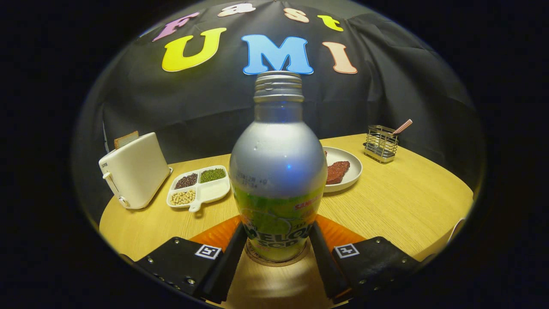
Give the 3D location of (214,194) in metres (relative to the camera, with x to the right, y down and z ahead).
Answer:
(-0.124, 0.077, 0.245)

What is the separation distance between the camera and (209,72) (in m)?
0.400

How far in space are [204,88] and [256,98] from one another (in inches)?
20.44

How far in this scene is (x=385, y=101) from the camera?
0.675 metres

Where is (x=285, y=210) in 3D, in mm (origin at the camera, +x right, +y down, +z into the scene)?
(4, 33, 75)

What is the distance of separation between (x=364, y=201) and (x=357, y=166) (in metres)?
0.102

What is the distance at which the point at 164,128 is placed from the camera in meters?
0.409

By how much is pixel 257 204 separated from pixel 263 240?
0.052 m

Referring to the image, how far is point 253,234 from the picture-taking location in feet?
0.321

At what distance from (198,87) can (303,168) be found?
22.42 inches

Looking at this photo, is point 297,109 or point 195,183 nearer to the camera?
point 297,109

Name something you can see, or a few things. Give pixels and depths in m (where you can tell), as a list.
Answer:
- round coaster [295, 259]: 0.125 m
- wooden table [399, 201]

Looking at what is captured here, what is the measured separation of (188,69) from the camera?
35.3 cm

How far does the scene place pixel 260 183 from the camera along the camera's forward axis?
0.227 ft

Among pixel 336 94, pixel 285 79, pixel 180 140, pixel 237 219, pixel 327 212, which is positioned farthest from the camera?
pixel 336 94

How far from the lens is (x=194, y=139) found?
0.474 m

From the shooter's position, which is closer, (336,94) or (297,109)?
(297,109)

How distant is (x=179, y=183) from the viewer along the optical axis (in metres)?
0.273
